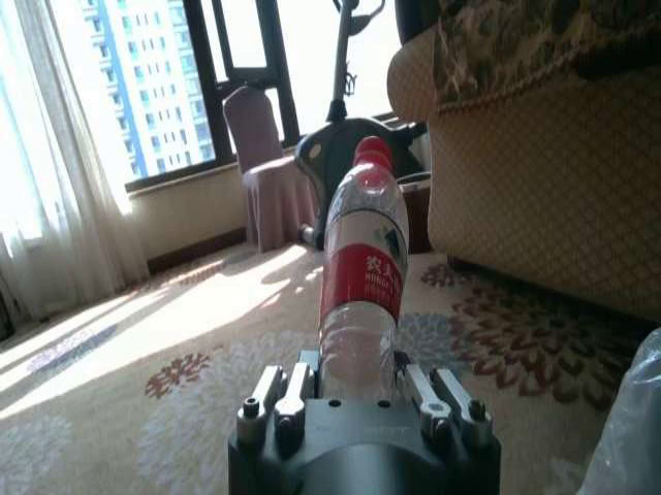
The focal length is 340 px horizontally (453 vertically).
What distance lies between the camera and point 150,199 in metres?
2.50

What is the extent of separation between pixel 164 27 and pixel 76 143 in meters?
0.87

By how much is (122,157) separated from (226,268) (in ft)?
3.45

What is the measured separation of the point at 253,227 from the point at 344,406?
2.46 metres

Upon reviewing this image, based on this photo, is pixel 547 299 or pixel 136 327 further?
pixel 136 327

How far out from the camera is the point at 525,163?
95.1cm

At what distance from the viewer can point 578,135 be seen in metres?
0.81

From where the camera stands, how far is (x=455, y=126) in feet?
3.82

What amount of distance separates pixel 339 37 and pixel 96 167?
1.72 metres

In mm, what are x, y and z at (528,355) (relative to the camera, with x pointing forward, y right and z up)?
(816, 473, -192)

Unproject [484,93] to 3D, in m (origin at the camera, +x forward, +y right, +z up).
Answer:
(0.830, 0.373, 0.293)

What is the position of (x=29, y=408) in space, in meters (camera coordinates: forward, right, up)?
(1.203, -1.095, -0.427)

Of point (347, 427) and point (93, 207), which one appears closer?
point (347, 427)

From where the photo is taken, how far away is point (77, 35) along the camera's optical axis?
7.193 ft

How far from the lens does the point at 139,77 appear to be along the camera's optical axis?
241.0 cm

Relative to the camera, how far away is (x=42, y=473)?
88.0 cm

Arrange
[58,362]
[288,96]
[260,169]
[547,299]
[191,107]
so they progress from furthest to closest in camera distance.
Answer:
[288,96], [191,107], [260,169], [58,362], [547,299]

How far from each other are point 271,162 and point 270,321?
4.418ft

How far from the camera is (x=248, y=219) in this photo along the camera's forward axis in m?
2.56

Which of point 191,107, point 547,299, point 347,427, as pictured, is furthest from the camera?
point 191,107

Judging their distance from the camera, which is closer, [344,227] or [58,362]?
[344,227]

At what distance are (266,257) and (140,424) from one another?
123.4cm

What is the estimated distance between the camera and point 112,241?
2.33 metres
